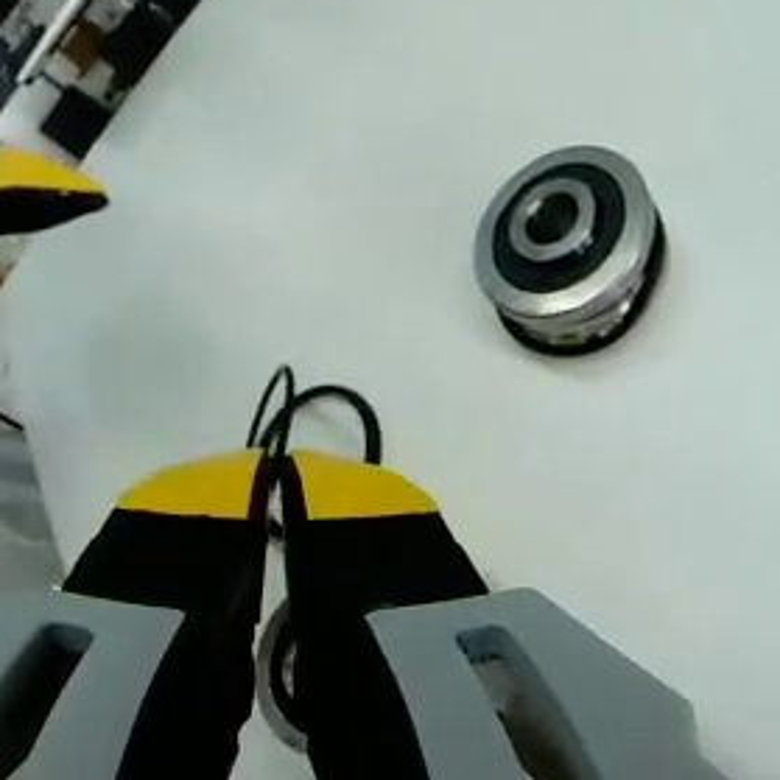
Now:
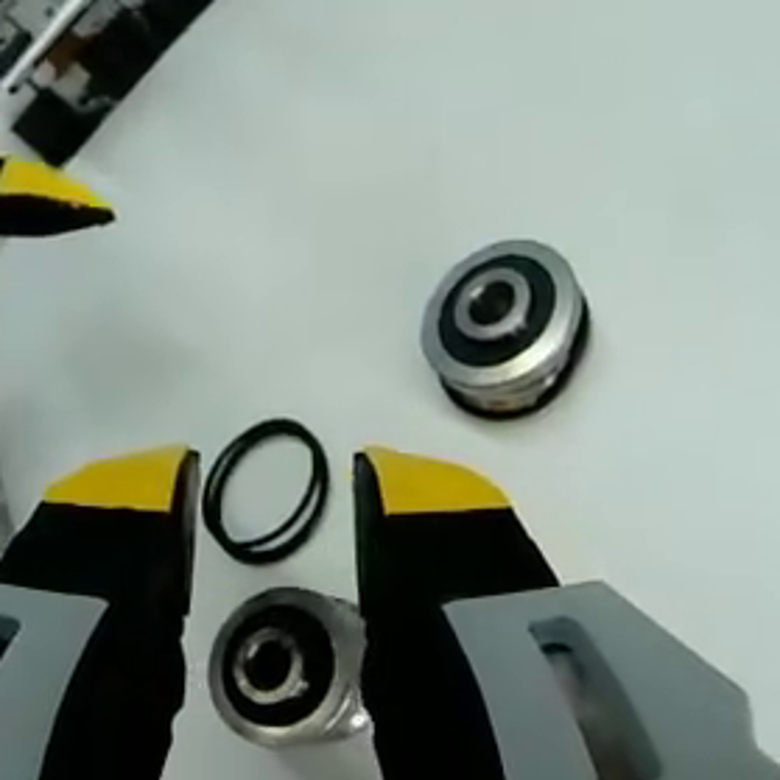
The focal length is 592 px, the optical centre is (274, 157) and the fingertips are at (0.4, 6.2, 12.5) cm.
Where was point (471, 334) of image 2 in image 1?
[531, 255]
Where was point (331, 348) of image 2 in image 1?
[374, 295]
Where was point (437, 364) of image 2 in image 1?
[494, 295]
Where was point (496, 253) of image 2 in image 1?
[550, 163]
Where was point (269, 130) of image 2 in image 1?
[289, 84]
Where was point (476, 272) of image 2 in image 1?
[530, 186]
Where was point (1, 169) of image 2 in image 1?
out of view
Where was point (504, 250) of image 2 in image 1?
[559, 159]
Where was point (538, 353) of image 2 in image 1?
[609, 273]
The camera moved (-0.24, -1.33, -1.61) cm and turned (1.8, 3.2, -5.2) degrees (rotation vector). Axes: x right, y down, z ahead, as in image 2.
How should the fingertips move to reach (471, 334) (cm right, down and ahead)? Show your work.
In image 1: (531, 255)
Lens distortion: too large to triangulate
Estimated depth ~ 13.2 cm
Right of the camera ~ 4.7 cm
Down from the camera ~ 4.2 cm
Offset = (right, down, depth) - fingertips = (4.7, 4.2, 13.2) - (0.4, 6.2, 12.5) = (4.3, -2.0, 0.7) cm
Between the fingers? no
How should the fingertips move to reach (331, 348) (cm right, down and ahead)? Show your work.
In image 1: (374, 295)
Lens distortion: too large to triangulate
Estimated depth ~ 18.8 cm
Right of the camera ~ 1.9 cm
Down from the camera ~ 6.3 cm
Offset = (right, down, depth) - fingertips = (1.9, 6.3, 18.8) - (0.4, 6.2, 12.5) = (1.5, 0.1, 6.3) cm
Between the fingers? no
